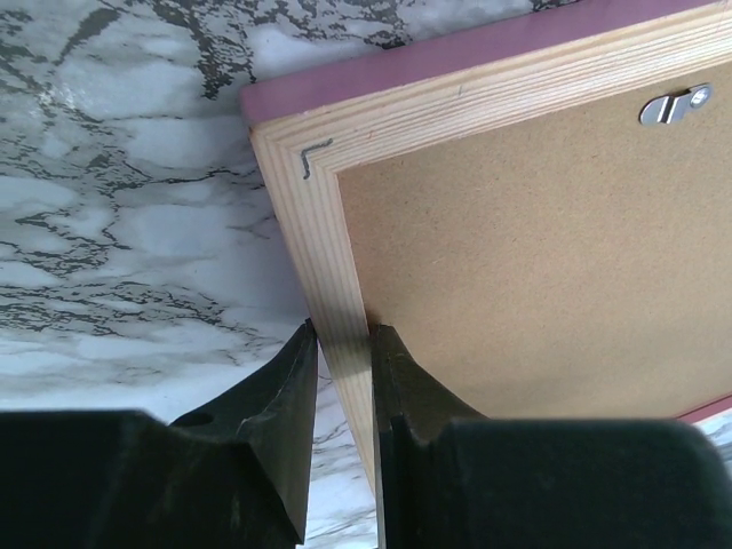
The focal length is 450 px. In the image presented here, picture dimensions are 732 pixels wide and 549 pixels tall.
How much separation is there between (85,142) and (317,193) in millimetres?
50

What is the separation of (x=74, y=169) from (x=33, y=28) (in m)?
0.028

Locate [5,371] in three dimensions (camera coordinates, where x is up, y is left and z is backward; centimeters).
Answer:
(-2.6, 10.5, -12.8)

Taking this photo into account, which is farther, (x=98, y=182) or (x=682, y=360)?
(x=682, y=360)

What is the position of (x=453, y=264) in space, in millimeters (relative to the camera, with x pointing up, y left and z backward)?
(5, -27, -145)

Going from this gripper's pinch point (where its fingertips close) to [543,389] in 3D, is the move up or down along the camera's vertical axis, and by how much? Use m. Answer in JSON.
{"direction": "down", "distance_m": 0.039}

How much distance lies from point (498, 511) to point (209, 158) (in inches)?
3.90

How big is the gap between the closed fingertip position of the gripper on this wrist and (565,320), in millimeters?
99

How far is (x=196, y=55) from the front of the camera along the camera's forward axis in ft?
0.295

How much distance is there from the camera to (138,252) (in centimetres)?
11.6

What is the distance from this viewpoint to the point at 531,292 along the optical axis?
0.169 metres

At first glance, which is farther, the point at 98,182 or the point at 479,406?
the point at 479,406

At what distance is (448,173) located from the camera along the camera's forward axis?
0.391 ft

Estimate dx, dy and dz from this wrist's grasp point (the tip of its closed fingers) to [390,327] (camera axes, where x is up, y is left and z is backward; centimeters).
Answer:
(0.3, -1.3, 0.5)

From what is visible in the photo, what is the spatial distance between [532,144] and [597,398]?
20.3 cm

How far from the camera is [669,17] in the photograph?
99 millimetres

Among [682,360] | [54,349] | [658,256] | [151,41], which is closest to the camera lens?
[151,41]

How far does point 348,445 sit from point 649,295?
0.521 ft

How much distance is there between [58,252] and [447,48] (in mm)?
104

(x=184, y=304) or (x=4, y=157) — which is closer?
(x=4, y=157)

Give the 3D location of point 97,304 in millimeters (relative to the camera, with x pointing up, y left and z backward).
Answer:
(-7, 75, -123)

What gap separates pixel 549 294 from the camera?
173mm

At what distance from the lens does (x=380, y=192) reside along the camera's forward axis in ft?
0.385

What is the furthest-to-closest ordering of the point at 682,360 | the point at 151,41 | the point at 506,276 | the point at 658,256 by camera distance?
the point at 682,360 → the point at 658,256 → the point at 506,276 → the point at 151,41

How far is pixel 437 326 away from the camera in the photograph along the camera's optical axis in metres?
0.166

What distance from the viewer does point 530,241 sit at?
0.148 m

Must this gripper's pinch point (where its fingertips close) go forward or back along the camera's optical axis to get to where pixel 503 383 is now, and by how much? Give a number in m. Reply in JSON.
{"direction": "forward", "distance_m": 0.068}
